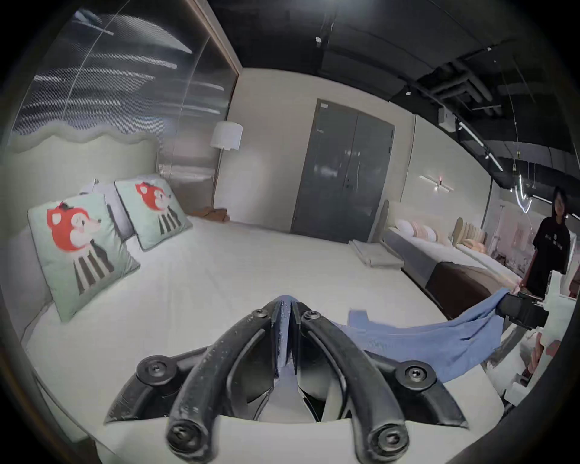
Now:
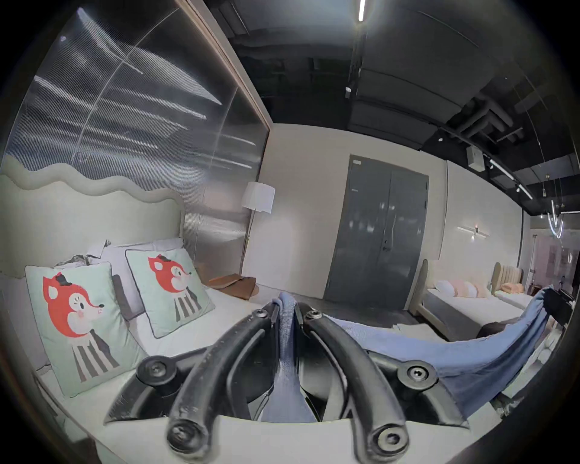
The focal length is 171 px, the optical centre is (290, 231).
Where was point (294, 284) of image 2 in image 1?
[261, 216]
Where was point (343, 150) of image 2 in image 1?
[311, 94]
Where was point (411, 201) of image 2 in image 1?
[375, 146]
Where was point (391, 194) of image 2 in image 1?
[355, 138]
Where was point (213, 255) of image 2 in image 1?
[185, 193]
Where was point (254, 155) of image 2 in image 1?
[222, 100]
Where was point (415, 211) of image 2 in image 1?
[379, 155]
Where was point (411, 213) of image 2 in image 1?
[375, 157]
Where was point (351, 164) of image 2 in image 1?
[318, 107]
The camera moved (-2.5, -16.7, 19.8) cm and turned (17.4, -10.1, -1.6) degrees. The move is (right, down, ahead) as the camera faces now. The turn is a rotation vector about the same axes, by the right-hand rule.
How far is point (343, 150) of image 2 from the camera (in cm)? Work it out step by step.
In image 1: (311, 94)
Lens distortion: too large to triangulate
Estimated depth: about 244.2 cm
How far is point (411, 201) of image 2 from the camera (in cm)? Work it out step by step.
In image 1: (375, 146)
Lens distortion: too large to triangulate
Estimated depth: about 227.1 cm
